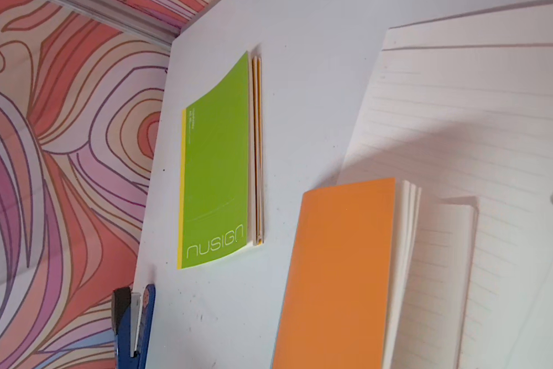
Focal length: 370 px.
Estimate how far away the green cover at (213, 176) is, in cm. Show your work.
Real span ≈ 21.2 cm
Edge pixels: (213, 259), (215, 86)
Apparent span = √((215 − 213)² + (259 − 86)²) = 173 px
Depth = focal length × real span ÷ apparent span = 370 × 21.2 ÷ 173 = 45.3 cm
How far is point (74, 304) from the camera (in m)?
0.70
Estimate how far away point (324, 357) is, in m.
0.22
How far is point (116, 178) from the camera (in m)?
0.74
